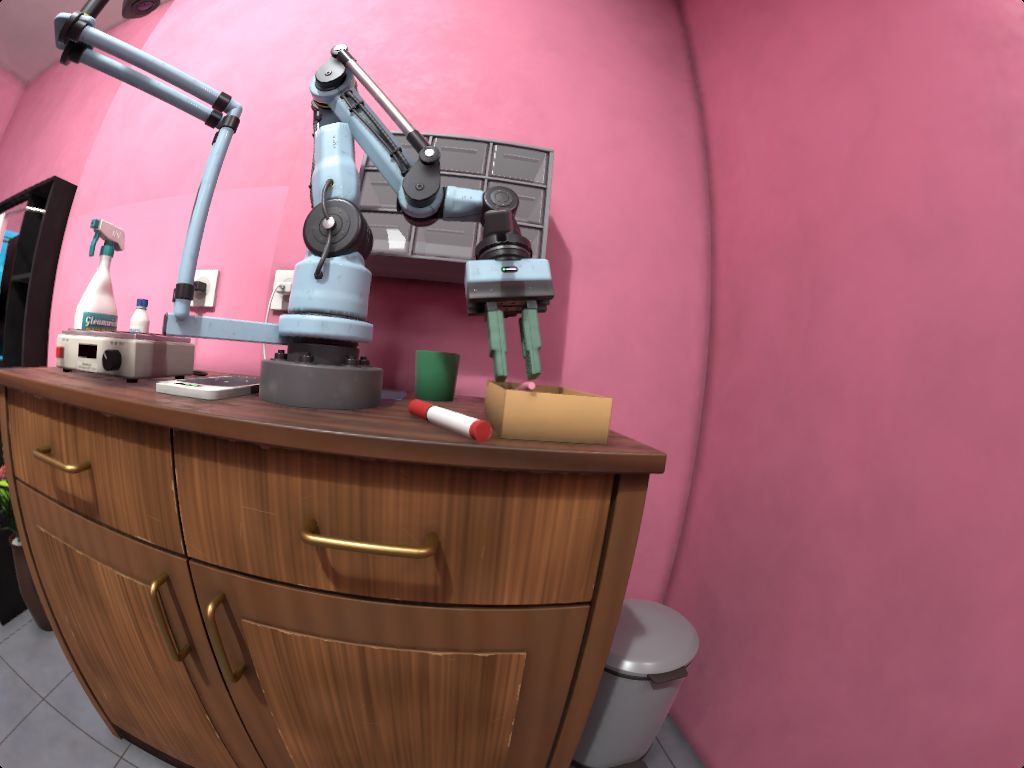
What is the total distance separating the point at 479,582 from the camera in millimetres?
321

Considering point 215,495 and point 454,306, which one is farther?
point 454,306

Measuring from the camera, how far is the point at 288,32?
0.619 m

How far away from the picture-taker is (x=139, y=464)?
26.0 cm

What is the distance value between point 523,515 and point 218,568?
1.060ft

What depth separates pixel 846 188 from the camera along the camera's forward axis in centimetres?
41.0

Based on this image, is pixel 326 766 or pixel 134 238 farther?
pixel 134 238

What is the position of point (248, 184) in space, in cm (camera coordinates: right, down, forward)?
(-60.1, -45.5, 65.1)

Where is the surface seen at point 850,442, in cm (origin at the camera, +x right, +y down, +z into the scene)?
(51.9, 9.0, 42.4)

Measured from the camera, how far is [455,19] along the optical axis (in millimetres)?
692

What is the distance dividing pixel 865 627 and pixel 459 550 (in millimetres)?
597

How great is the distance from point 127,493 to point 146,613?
167mm

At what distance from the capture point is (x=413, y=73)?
692mm

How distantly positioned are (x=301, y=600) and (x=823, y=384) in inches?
30.59

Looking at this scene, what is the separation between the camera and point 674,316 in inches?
32.20

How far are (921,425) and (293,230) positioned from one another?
114.0 cm

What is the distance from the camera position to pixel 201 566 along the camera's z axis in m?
0.276

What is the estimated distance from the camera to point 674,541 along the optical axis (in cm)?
85.4

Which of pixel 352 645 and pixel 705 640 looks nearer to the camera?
pixel 352 645

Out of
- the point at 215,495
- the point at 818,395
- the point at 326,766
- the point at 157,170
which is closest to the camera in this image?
the point at 215,495

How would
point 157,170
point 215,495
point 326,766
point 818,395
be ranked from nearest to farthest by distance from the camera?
point 215,495 < point 326,766 < point 818,395 < point 157,170

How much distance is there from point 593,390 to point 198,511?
2.351 feet

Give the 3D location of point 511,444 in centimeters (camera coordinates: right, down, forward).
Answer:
(0.0, 4.9, 31.0)
